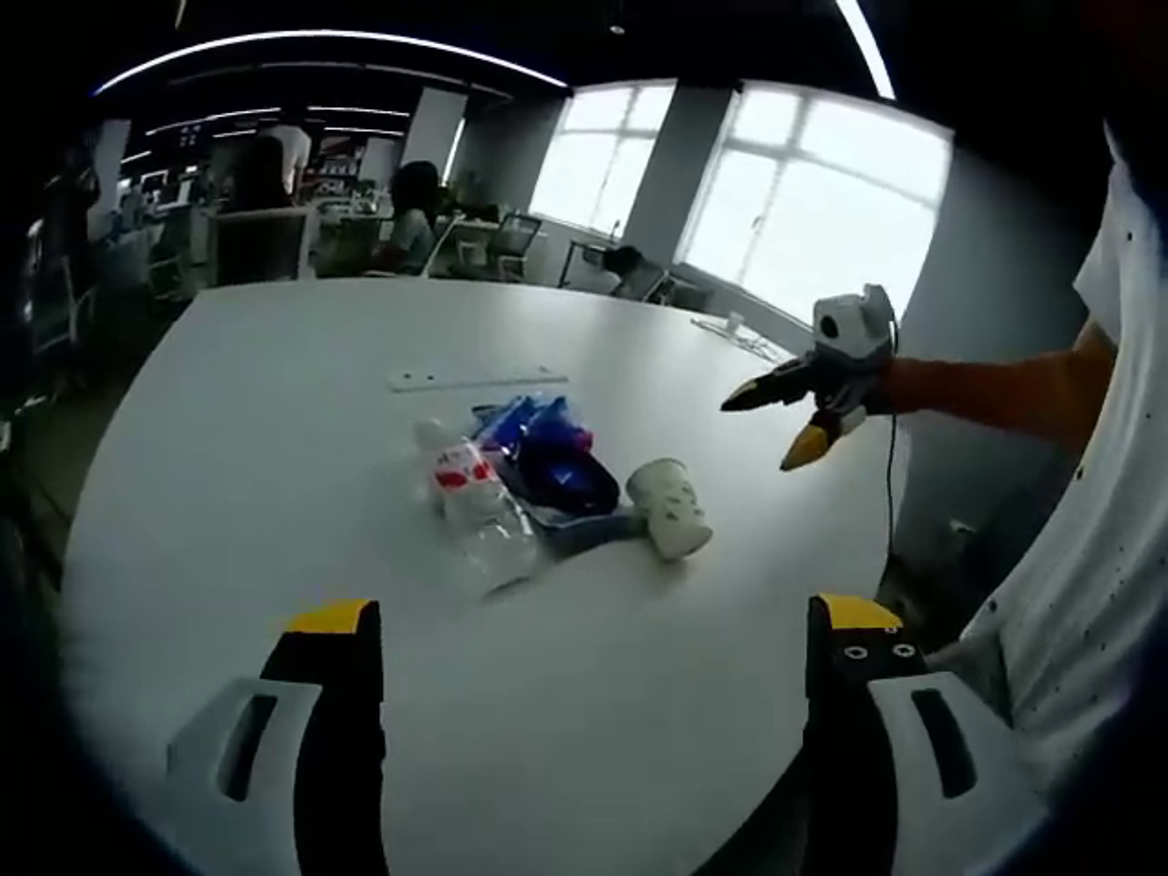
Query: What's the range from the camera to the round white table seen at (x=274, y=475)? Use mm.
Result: 269 mm
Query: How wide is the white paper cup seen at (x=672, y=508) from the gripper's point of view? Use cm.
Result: 5.5 cm
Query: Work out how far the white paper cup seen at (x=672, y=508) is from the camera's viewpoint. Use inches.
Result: 13.5 in
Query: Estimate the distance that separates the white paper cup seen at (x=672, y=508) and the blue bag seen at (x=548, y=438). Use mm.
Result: 150 mm
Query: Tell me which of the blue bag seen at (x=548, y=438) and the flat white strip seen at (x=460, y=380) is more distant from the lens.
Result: the flat white strip
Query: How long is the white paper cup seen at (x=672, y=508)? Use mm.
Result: 97 mm
